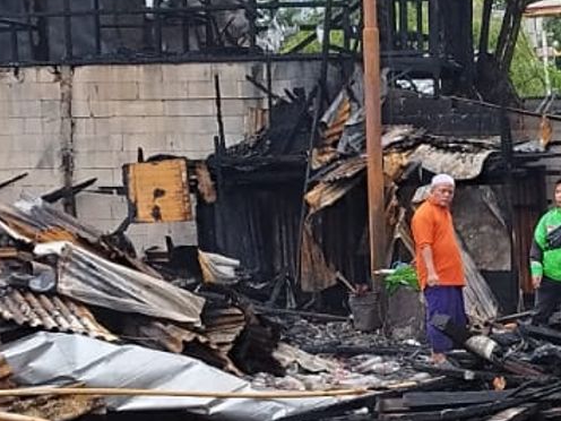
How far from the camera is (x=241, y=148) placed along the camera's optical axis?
55.1 ft

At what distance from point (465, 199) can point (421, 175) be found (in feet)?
2.45

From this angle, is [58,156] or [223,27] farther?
[223,27]

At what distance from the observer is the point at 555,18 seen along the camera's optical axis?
41.7 m

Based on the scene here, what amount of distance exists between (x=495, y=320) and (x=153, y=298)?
18.5ft

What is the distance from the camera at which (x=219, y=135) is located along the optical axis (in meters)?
16.7

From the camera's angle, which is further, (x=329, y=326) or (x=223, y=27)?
(x=223, y=27)

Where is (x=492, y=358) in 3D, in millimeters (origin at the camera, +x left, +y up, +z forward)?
(-1152, -807, 7948)

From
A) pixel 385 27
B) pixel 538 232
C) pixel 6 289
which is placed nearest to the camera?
pixel 6 289

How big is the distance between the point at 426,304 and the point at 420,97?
5802mm

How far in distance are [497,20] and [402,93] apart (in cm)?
3074

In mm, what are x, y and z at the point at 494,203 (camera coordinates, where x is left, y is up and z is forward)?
(-2316, 75, 15888)

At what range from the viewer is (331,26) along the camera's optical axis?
17289mm

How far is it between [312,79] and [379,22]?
69.1 inches

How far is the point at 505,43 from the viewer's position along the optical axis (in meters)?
22.9

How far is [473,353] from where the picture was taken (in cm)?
809

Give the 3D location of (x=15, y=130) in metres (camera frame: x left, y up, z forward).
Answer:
(3.13, 0.95, 16.84)

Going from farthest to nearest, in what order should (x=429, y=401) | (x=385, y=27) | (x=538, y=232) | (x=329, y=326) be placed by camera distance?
1. (x=385, y=27)
2. (x=329, y=326)
3. (x=538, y=232)
4. (x=429, y=401)

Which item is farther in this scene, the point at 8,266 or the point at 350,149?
the point at 350,149

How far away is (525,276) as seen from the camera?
16.5 m

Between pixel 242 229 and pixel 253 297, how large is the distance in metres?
1.38

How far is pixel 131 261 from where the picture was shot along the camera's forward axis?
10.7 meters

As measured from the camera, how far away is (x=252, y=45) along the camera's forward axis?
18457mm
